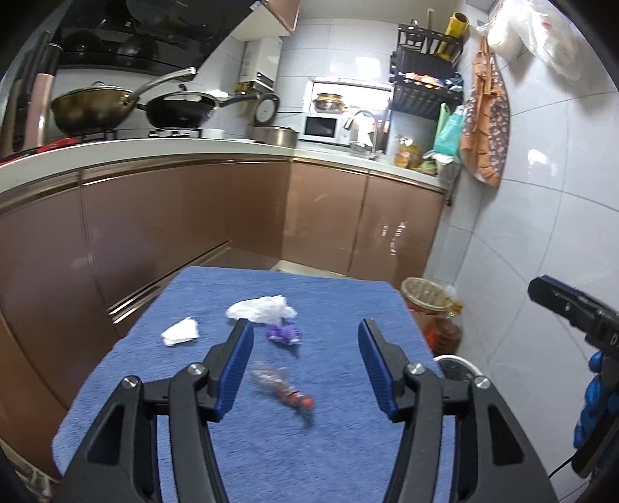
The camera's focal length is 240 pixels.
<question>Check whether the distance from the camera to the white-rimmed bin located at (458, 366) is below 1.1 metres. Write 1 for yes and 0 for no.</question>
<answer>1</answer>
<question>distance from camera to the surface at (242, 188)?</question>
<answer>about 0.891 metres</answer>
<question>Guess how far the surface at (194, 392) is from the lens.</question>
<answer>about 0.064 metres</answer>
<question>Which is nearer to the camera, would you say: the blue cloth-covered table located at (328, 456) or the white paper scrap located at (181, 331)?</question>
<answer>the blue cloth-covered table</answer>
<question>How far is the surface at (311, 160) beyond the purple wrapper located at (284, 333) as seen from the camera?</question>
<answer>about 0.875 metres</answer>
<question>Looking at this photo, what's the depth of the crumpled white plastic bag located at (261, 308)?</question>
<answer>about 0.435 metres</answer>
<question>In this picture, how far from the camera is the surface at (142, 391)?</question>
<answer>about 0.062 metres</answer>
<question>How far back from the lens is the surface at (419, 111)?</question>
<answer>about 1.300 metres</answer>
